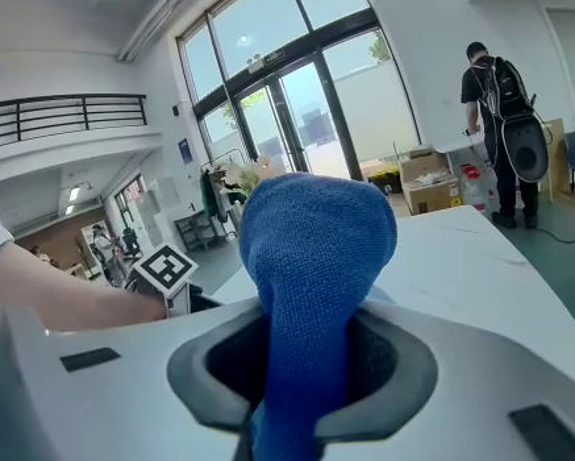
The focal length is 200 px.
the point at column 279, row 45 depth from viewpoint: 221.8 centimetres
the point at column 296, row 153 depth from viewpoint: 286.1 centimetres
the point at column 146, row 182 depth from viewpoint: 447.1 centimetres
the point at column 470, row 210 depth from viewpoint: 41.4 centimetres
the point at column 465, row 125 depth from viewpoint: 150.5 centimetres
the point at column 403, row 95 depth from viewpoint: 189.7 centimetres
